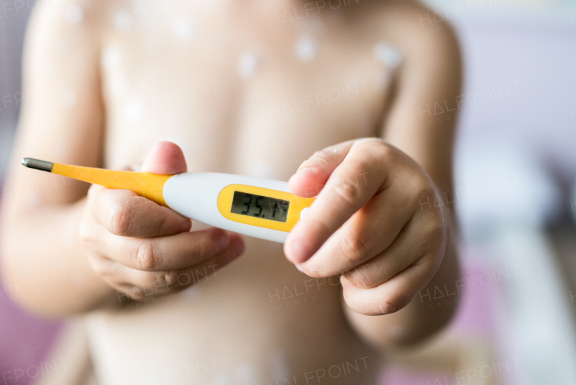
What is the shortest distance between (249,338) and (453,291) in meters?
0.14

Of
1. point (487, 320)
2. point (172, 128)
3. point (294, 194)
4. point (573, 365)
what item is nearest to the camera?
point (294, 194)

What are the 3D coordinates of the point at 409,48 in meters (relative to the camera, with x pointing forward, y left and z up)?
(0.43, -0.09, 0.10)

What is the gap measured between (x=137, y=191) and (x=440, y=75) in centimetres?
24

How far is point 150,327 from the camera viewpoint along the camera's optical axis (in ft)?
1.43

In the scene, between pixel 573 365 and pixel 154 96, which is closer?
pixel 154 96

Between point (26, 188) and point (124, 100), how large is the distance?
0.09 m

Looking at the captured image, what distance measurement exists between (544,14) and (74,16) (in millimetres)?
1239

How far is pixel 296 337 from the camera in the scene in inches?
17.1

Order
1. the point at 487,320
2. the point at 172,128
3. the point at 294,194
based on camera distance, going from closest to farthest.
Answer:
the point at 294,194 < the point at 172,128 < the point at 487,320

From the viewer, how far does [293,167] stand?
41 centimetres

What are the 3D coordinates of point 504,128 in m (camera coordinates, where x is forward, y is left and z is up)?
(1.56, -0.55, 0.16)

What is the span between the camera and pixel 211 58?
411 millimetres

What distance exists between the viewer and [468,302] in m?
1.13

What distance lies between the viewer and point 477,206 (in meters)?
1.36

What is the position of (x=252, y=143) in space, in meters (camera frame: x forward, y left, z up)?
(0.41, 0.02, 0.03)

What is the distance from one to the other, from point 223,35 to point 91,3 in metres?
0.10

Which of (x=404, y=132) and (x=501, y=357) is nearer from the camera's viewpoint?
(x=404, y=132)

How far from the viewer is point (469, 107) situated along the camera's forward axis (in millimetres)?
1569

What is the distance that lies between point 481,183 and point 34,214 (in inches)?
44.1

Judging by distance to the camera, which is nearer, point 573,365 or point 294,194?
point 294,194

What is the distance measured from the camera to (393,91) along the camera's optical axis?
1.40 ft

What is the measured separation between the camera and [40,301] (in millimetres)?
418
